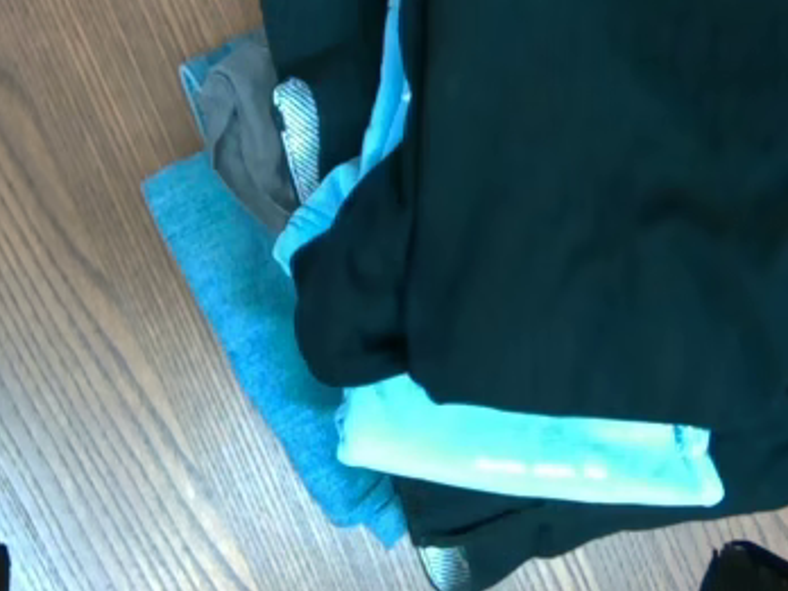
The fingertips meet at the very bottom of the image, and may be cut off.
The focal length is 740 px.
fingertips → the light-blue garment at x=465, y=444: 0.186 m
